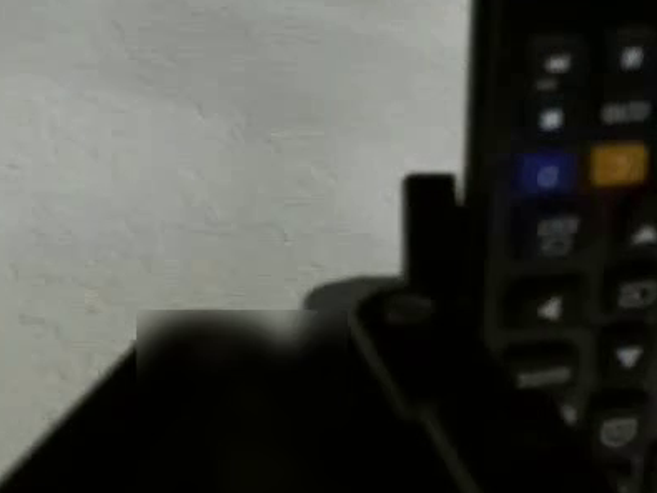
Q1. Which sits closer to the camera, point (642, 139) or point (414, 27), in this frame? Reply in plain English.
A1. Checking point (642, 139) against point (414, 27), the one with less depth is point (642, 139).

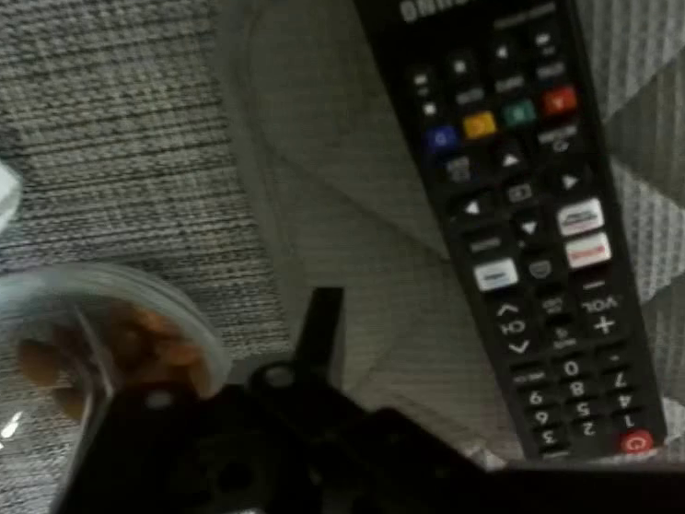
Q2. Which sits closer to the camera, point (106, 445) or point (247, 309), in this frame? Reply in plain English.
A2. Checking point (106, 445) against point (247, 309), the one with less depth is point (106, 445).

